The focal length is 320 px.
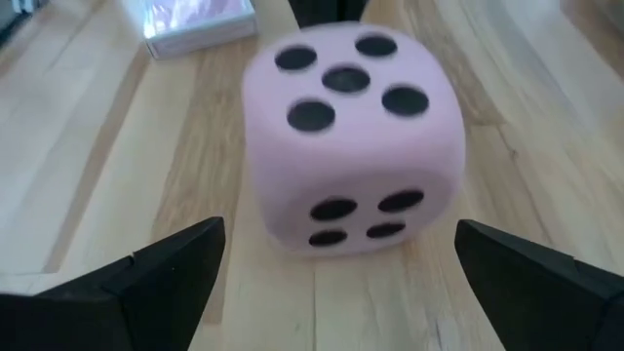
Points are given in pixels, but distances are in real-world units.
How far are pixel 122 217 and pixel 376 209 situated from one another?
145 millimetres

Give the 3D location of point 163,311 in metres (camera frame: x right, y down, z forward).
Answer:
(-0.034, 0.031, 0.072)

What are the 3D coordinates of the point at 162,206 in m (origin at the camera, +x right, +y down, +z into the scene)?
(-0.087, 0.017, 0.183)

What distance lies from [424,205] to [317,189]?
4.8cm

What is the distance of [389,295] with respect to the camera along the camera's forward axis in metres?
0.15

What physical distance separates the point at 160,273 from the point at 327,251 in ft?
0.29

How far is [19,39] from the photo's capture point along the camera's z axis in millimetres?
289

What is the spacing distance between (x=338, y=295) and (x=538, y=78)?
0.21 meters

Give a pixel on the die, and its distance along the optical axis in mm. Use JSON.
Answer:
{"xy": [346, 137], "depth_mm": 99}

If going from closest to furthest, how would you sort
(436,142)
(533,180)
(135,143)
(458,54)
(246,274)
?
1. (436,142)
2. (246,274)
3. (533,180)
4. (135,143)
5. (458,54)

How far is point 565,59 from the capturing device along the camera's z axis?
0.24m

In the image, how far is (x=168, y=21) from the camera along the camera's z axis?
260mm

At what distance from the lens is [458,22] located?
27.1 centimetres

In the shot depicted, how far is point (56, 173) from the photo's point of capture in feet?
0.66

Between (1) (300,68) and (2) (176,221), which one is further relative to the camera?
(2) (176,221)

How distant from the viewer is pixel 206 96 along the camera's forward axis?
0.769 ft

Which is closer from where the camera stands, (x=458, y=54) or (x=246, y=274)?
(x=246, y=274)

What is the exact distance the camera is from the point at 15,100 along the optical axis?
0.24 m
